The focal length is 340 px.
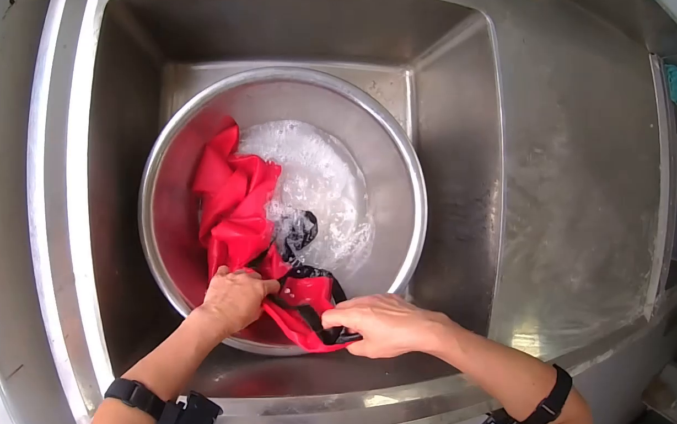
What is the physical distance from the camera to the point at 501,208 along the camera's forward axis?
0.406m

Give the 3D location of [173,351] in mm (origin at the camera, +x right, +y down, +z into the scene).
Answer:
(-164, 143, 292)

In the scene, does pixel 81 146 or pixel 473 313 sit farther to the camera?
pixel 473 313

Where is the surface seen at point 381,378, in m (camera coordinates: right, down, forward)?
(0.063, 0.226, 0.422)

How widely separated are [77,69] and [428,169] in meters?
0.587

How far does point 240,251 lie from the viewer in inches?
20.93

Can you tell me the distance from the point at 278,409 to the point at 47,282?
0.323 metres

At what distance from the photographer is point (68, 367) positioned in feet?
0.960

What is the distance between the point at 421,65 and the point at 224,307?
542 mm

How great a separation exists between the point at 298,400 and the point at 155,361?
18.4 cm

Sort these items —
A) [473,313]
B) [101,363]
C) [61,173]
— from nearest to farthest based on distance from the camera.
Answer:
1. [61,173]
2. [101,363]
3. [473,313]

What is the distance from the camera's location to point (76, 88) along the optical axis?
280 mm

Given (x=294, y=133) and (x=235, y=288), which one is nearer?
(x=235, y=288)

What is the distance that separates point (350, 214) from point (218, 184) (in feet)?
0.786

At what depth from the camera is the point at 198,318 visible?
1.140 ft

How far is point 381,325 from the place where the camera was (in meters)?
0.333

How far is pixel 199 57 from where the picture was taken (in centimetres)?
54.3

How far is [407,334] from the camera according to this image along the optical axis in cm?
32.1

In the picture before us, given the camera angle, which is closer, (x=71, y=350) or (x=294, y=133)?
(x=71, y=350)

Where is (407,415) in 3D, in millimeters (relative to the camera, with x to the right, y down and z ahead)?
(99, 274, 392)

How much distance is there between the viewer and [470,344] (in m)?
0.302

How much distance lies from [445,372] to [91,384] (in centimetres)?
48.1

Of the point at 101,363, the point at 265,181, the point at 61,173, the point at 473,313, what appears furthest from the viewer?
the point at 265,181
